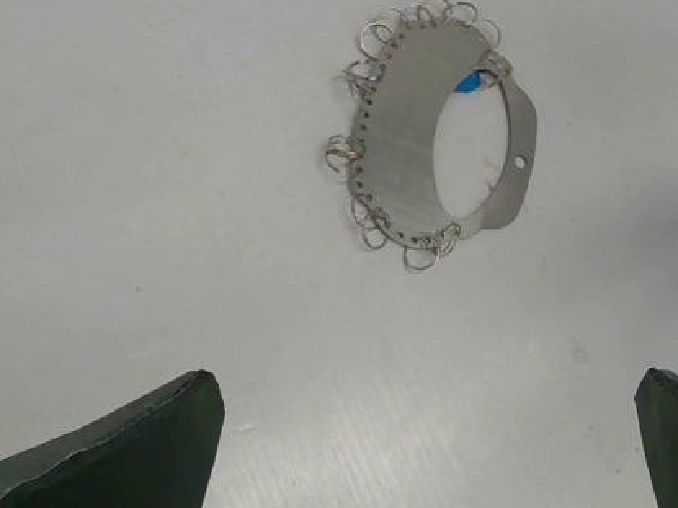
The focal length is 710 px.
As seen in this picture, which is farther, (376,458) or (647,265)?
(647,265)

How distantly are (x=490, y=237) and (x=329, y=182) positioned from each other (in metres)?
0.104

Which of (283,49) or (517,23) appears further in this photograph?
(517,23)

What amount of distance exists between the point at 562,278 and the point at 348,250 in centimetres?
13.7

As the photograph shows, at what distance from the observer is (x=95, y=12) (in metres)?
0.439

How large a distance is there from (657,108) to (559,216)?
13.2cm

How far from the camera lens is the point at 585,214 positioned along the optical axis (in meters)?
0.454

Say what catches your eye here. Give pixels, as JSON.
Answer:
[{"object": "ring", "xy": [401, 146]}]

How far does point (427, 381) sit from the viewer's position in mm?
393

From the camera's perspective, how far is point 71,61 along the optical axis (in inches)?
16.71

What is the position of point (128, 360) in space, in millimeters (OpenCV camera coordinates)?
(-104, 54, 369)

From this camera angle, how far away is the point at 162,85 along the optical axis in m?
0.429

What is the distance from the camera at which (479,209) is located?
0.440 meters

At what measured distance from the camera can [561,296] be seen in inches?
16.88

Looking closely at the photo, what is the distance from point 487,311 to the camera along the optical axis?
1.364 ft

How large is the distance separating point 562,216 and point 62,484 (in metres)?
0.406

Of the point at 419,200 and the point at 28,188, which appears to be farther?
the point at 419,200

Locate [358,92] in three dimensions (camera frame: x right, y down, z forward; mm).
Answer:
(14, -101, 453)
